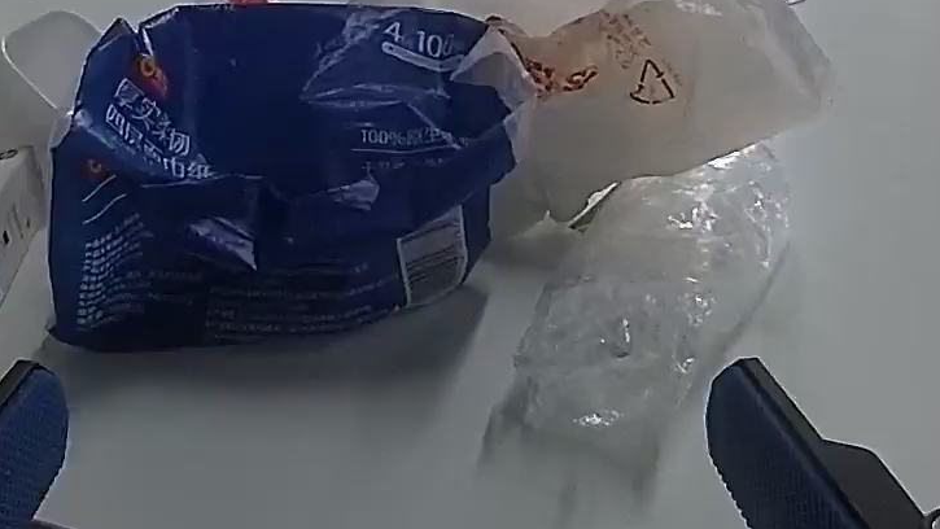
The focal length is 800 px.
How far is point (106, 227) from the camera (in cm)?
21.4
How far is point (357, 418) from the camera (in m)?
0.21
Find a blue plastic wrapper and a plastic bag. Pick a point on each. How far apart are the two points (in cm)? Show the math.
Blue plastic wrapper: pixel (272, 167), depth ≈ 23.5 cm
Plastic bag: pixel (647, 16), depth ≈ 24.2 cm
Difference across the image ≈ 12.6 cm
Depth difference = 24.2 - 23.5 = 0.7 cm
Distance = √(difference across the image² + depth difference²) = √(12.6² + 0.7²) = 12.6 cm
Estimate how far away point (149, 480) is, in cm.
19.1
